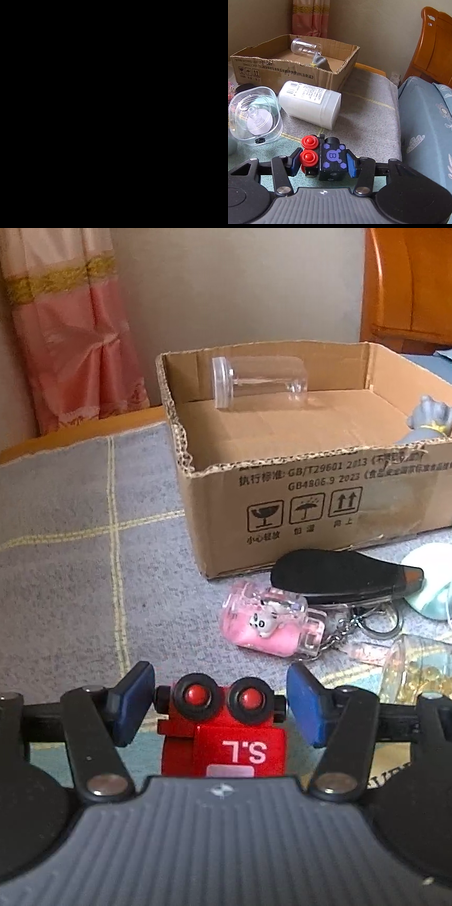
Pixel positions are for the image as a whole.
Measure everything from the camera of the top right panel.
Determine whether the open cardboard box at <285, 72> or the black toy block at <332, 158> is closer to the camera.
The black toy block
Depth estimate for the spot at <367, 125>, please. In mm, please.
About 237 millimeters
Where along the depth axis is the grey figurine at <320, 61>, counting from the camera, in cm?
About 23.6 centimeters
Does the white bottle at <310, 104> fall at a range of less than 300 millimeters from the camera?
Yes
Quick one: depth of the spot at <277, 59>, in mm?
About 194 millimeters
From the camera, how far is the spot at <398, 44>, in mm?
About 922 millimeters
